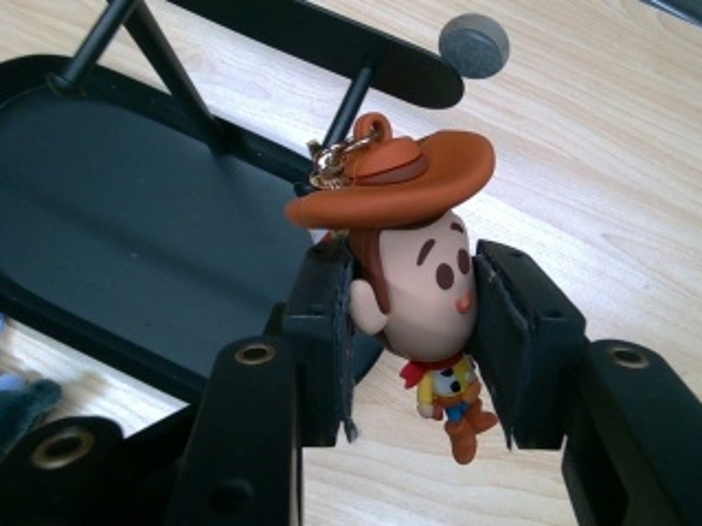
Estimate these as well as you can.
The 3D distance between the surface at x=507, y=277 and the surface at x=297, y=128 comes to 25.7 centimetres.
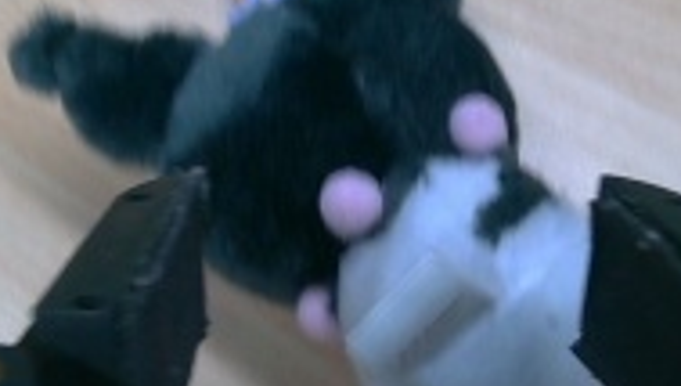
The 3D distance between the surface at x=293, y=243 and the surface at x=671, y=73 comes to 10.8 centimetres.
